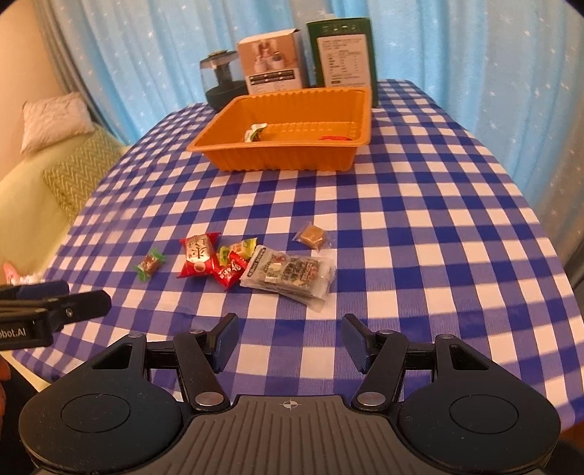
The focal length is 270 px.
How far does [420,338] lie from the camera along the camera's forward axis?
206mm

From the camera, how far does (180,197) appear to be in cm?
42.2

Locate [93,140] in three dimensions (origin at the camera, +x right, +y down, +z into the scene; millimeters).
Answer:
(-1009, -513, 1080)

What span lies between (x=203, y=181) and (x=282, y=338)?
309mm

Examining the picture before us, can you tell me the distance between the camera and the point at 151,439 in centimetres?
3.8

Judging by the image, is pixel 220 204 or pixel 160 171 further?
pixel 160 171

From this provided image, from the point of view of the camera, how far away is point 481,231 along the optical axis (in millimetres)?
267

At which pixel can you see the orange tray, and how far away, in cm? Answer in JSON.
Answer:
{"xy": [283, 160], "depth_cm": 39.2}

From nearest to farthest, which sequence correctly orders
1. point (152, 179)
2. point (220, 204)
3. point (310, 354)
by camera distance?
point (310, 354) → point (220, 204) → point (152, 179)

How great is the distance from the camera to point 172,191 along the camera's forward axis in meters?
0.442

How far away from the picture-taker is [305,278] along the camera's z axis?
0.815 feet

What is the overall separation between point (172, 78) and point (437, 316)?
124.7cm

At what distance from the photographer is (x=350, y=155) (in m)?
0.356

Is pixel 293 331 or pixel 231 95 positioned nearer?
pixel 293 331

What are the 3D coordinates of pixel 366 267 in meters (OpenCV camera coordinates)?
(0.075, 0.030, 0.269)

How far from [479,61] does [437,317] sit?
0.817m

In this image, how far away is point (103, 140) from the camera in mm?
1122

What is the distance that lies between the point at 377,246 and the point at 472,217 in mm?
135
